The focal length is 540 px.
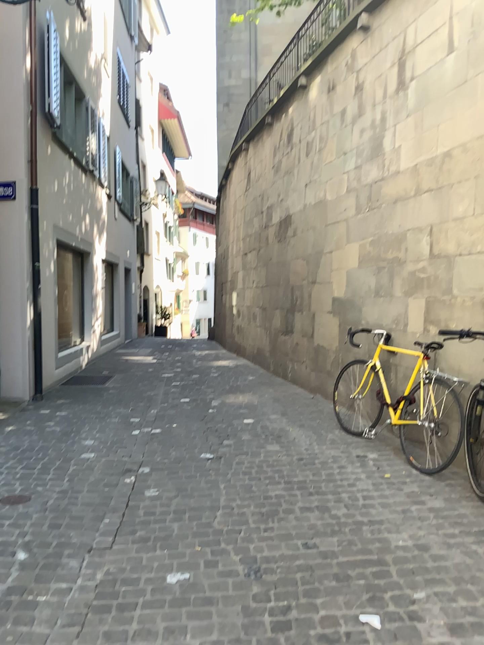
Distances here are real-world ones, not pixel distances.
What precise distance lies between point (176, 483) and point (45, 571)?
1.26 metres

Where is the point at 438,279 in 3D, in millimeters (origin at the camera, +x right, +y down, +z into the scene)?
(1494, -313, 4109)

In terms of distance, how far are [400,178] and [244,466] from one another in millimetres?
2822

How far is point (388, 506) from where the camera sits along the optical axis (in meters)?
3.23

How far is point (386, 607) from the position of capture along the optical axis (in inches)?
87.5

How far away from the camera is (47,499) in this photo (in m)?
3.38

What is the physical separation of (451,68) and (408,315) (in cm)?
194

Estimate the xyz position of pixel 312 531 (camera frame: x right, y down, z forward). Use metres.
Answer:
(0.38, 1.14, 2.91)

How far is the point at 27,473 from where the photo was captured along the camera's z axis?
3.80 metres

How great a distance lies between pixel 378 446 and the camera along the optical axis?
438 cm

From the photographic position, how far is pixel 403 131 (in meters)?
4.76

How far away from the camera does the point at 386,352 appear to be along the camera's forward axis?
4676 mm

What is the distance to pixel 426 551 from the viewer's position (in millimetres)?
2676

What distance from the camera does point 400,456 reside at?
412 centimetres

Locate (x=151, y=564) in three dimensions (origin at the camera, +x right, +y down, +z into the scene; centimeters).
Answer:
(-45, 118, 261)

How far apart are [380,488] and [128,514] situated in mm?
1608

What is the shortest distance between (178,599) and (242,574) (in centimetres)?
33

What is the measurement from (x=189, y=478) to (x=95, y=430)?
1546 millimetres
